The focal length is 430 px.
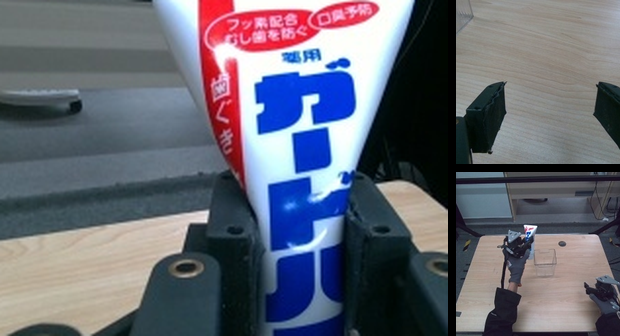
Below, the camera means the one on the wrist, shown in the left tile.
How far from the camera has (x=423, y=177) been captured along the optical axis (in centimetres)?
121.0

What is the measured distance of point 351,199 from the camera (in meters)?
0.089

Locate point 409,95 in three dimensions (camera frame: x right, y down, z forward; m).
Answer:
(0.545, -0.215, 1.221)

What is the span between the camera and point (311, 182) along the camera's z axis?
0.278 feet

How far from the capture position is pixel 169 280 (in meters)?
0.068

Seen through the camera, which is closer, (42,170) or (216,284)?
(216,284)

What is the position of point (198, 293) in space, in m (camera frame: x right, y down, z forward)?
(-0.004, 0.019, 0.065)

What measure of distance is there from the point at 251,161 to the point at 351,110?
0.023m

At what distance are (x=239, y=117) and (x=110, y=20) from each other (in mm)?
1312

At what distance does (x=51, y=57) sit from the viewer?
127.9 centimetres

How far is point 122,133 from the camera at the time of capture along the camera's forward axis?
1.810m

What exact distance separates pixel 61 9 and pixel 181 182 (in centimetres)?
68.5

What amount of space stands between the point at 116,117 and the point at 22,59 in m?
0.683

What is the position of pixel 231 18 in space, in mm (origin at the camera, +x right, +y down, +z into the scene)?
(2, -29, 83)

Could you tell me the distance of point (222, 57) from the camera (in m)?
0.084

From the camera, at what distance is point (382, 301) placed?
79 mm

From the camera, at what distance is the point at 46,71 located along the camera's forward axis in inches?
50.95

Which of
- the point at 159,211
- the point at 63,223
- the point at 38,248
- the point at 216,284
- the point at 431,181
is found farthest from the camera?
the point at 159,211

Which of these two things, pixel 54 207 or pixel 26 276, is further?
pixel 54 207

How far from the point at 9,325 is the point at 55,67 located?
1.112 m

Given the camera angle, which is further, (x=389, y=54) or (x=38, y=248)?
(x=38, y=248)

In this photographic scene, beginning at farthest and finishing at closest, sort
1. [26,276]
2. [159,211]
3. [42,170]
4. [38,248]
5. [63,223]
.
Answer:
1. [42,170]
2. [159,211]
3. [63,223]
4. [38,248]
5. [26,276]
